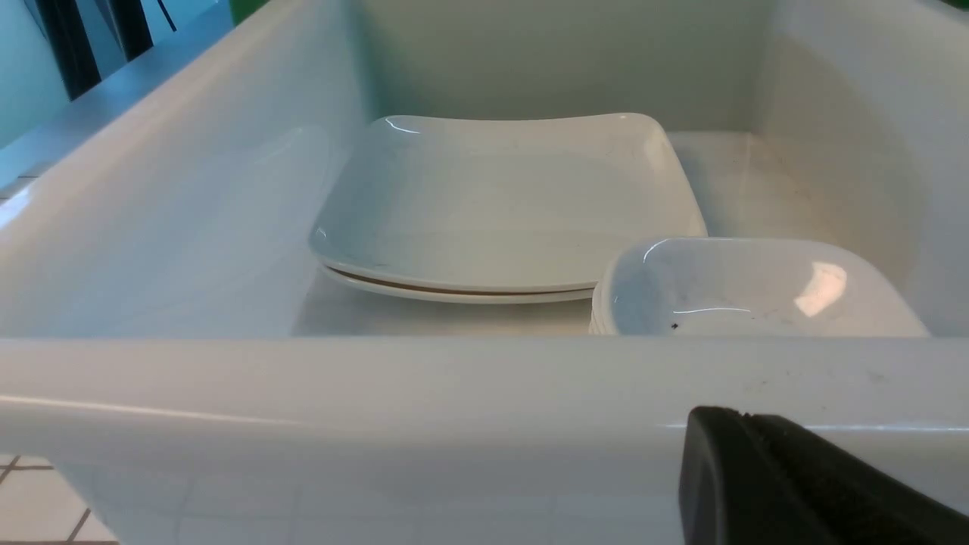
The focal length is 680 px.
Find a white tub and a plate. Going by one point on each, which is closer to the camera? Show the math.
White tub: pixel (240, 436), depth ≈ 12.3 cm
Plate: pixel (475, 205), depth ≈ 47.4 cm
Comparison: 12.3 < 47.4
Answer: white tub
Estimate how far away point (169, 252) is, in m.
0.277
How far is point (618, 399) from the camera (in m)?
0.122
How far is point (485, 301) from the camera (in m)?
0.364
